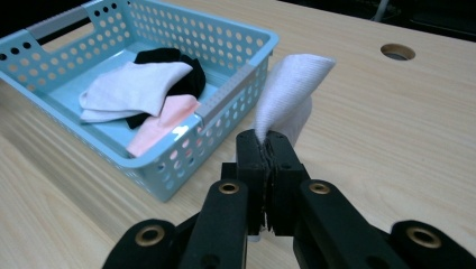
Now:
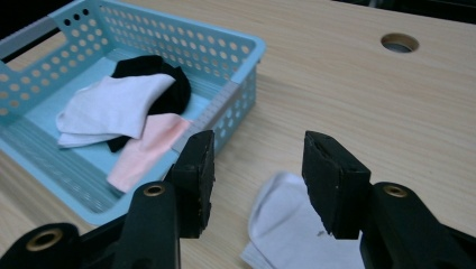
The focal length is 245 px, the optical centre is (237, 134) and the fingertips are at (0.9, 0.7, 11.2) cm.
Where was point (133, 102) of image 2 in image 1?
[154, 84]
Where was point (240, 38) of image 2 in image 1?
[257, 32]
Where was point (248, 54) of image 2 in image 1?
[262, 47]
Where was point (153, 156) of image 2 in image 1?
[170, 131]
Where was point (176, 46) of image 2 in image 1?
[195, 40]
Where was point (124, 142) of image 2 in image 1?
[142, 120]
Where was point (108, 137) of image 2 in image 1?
[128, 114]
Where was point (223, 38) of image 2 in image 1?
[241, 32]
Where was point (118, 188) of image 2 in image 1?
[137, 156]
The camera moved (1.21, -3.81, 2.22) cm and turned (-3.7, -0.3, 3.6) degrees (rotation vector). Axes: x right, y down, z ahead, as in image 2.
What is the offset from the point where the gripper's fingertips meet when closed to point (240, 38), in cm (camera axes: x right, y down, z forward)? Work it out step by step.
Same point in image 1: (257, 32)
Lens distortion: small
With the camera's turn undone = (257, 32) rotated by (3.7, 0.3, -3.6) degrees = (252, 12)
Shift in y = 12 − 38 = -26 px
Pixels from centre = 12 − 134 = -122 px
Depth = (focal length × move down − pixels from centre × move ahead) ÷ shift = (245 × (-3.81) − (-122) × 2.22) ÷ (-26) = (-933.45 − (-270.84)) ÷ (-26) = -662.61 ÷ (-26) = 25.5 cm
Right of the camera = (x − centre x) × depth ÷ focal length = (240 − 237) × 25.5 ÷ 245 = 0.3 cm
Down from the camera = (y − centre y) × depth ÷ focal length = (38 − 134) × 25.5 ÷ 245 = -10.0 cm
From the fingertips = (right, down, depth) − fingertips = (0.3, -10.0, 25.5) − (0.9, 0.7, 11.2) = (-0.6, -10.7, 14.3) cm
Would the fingertips close on that exact spot? no
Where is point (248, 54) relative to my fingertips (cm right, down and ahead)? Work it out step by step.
Same point in image 1: (262, 47)
Lens distortion: small
With the camera's turn undone = (262, 47) rotated by (3.7, 0.3, -3.6) degrees = (258, 27)
Shift in y = 27 − 54 = -27 px
Pixels from centre = 27 − 134 = -107 px
Depth = (focal length × move down − pixels from centre × move ahead) ÷ shift = (245 × (-3.81) − (-107) × 2.22) ÷ (-27) = (-933.45 − (-237.54)) ÷ (-27) = -695.91 ÷ (-27) = 25.8 cm
Right of the camera = (x − centre x) × depth ÷ focal length = (248 − 237) × 25.8 ÷ 245 = 1.2 cm
Down from the camera = (y − centre y) × depth ÷ focal length = (54 − 134) × 25.8 ÷ 245 = -8.4 cm
From the fingertips = (right, down, depth) − fingertips = (1.2, -8.4, 25.8) − (0.9, 0.7, 11.2) = (0.3, -9.1, 14.6) cm
Would the fingertips close on that exact spot? no
